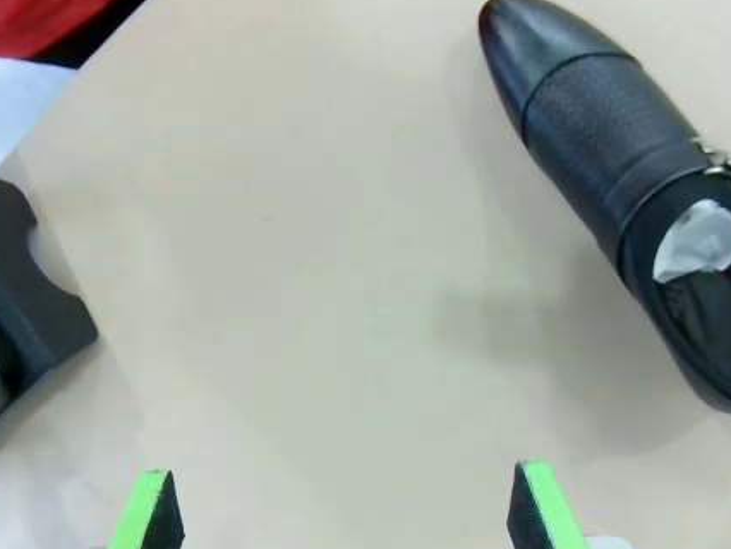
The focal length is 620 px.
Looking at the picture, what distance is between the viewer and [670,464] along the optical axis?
34.4 centimetres

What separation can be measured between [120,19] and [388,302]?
0.515 meters

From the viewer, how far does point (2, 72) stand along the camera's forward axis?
1.705 meters

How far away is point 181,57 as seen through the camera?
44.3cm

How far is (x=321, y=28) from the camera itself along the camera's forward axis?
407 mm

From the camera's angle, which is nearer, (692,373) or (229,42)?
(692,373)

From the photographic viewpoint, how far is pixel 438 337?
389 millimetres

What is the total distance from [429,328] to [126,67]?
1.030ft

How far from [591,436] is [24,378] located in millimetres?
402

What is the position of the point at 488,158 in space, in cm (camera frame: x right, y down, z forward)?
(7.6, -7.1, 37.7)

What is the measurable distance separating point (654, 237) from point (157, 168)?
34.9cm

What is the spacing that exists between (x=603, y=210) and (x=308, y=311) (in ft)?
0.682

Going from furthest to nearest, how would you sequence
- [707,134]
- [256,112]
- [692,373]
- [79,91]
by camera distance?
1. [79,91]
2. [256,112]
3. [707,134]
4. [692,373]

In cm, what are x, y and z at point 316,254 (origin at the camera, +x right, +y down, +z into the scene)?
(-3.2, -1.3, 41.2)

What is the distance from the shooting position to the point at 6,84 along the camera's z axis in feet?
5.569

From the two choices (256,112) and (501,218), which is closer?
(501,218)

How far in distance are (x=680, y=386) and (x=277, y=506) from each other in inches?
11.30

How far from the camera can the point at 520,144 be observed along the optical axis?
370mm

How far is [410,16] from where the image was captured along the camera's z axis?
1.274 feet

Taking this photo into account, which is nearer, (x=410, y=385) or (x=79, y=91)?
(x=410, y=385)

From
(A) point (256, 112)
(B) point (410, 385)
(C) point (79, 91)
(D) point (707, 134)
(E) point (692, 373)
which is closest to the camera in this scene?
(E) point (692, 373)

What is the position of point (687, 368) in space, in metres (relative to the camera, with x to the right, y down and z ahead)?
(0.160, 0.045, 0.279)

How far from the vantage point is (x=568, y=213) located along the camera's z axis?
14.27 inches
